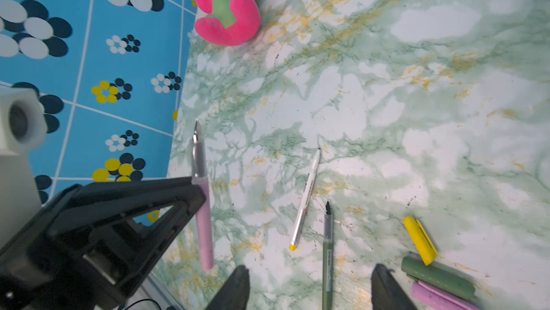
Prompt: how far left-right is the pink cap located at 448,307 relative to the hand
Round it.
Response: right: 4 cm

